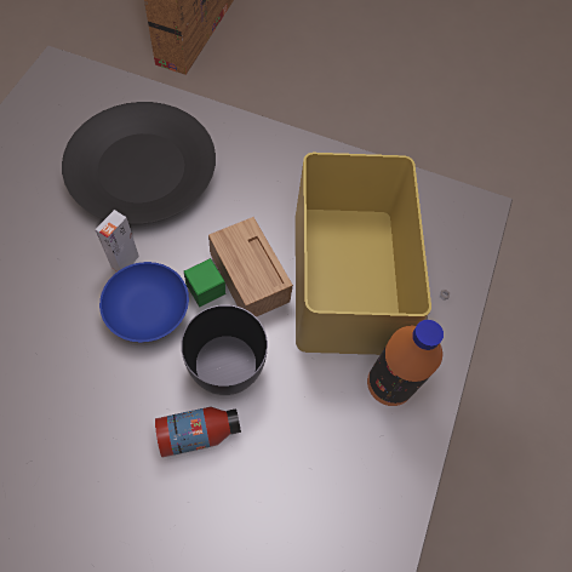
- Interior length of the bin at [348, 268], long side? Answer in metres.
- approx. 0.231 m
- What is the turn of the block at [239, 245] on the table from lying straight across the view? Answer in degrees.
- approx. 63 deg
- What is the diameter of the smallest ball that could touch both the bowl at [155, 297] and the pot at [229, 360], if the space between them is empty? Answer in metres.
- approx. 0.029 m
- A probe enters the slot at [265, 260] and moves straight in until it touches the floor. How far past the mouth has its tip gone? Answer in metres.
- approx. 0.008 m
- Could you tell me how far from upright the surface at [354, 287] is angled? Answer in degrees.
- approx. 90 deg
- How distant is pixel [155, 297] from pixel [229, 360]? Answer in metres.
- approx. 0.142 m
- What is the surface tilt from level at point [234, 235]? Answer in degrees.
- approx. 0 deg
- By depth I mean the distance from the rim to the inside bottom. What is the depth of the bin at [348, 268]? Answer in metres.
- approx. 0.131 m
